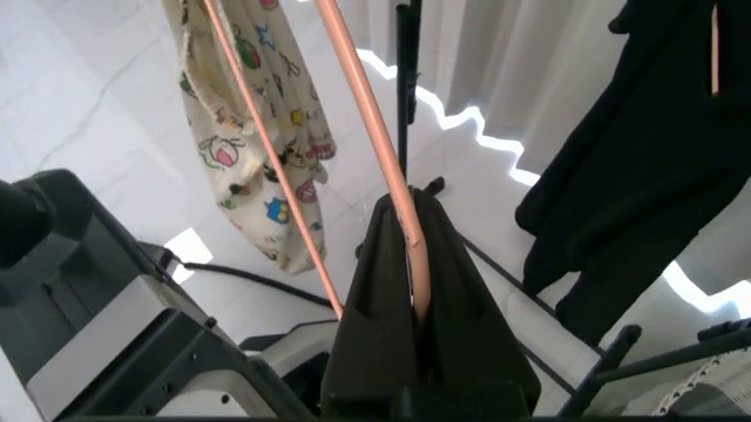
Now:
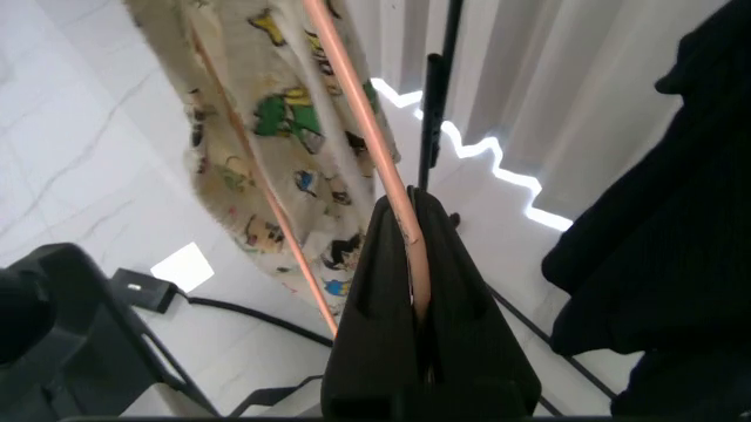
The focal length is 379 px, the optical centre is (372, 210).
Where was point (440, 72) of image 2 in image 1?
[409, 22]
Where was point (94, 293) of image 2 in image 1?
[86, 208]
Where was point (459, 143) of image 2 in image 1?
[441, 114]
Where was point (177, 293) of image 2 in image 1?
[173, 259]
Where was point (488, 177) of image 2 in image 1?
[472, 146]
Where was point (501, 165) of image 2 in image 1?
[484, 133]
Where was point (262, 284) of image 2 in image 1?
[254, 248]
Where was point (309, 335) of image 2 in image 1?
[296, 292]
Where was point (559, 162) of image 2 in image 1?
[538, 124]
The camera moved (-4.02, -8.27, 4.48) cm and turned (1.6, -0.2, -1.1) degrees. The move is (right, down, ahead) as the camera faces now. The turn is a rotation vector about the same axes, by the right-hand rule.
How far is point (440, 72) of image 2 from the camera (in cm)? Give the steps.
Match in image 1: (409, 22)
Lens distortion: small
Without the rotation = (409, 22) rotated by (-1.6, 0.2, 1.1) degrees = (413, 36)
Disparity in y = 36 − 72 = -36 px
Pixels from centre = 36 − 210 = -174 px
Depth = (focal length × move down − pixels from centre × move ahead) ÷ disparity = (379 × (-8.27) − (-174) × 4.48) ÷ (-36) = (-3134.33 − (-779.52)) ÷ (-36) = -2354.81 ÷ (-36) = 65.4 cm
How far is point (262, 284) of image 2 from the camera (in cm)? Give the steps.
Match in image 1: (254, 248)
Lens distortion: small
Without the rotation = (254, 248) rotated by (-1.6, 0.2, 1.1) degrees = (254, 256)
Disparity in y = 256 − 284 = -28 px
Pixels from centre = 256 − 210 = 46 px
Depth = (focal length × move down − pixels from centre × move ahead) ÷ disparity = (379 × (-8.27) − 46 × 4.48) ÷ (-28) = (-3134.33 − 206.08) ÷ (-28) = -3340.41 ÷ (-28) = 119.3 cm
